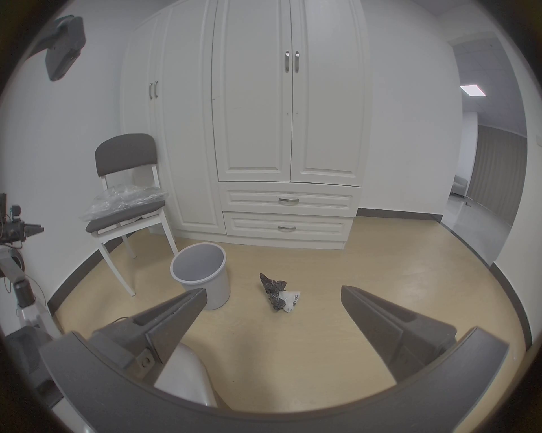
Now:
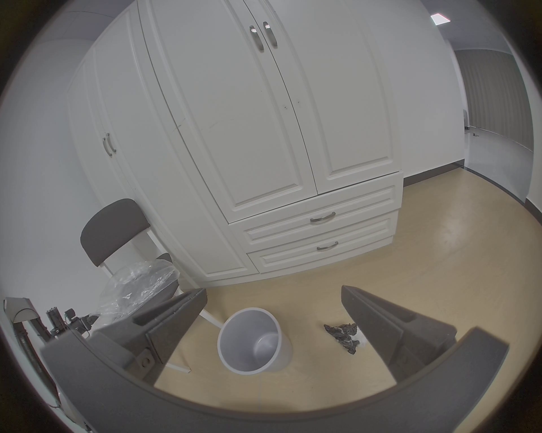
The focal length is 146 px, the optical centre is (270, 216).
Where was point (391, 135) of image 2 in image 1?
[359, 157]
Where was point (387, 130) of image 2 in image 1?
[356, 152]
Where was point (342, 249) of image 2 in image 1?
[298, 237]
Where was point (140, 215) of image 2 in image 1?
[153, 151]
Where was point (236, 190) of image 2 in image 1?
[233, 158]
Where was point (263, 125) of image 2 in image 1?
[268, 119]
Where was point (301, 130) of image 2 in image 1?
[292, 132]
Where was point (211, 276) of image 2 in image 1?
[186, 225]
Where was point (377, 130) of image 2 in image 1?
[348, 150]
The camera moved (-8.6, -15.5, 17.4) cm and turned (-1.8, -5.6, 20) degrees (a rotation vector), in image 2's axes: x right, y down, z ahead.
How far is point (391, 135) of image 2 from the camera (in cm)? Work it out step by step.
In image 1: (359, 157)
Lens distortion: too large to triangulate
Depth by eye: about 41.4 cm
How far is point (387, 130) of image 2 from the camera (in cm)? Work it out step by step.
In image 1: (356, 152)
Lens distortion: too large to triangulate
Depth by eye: about 40.7 cm
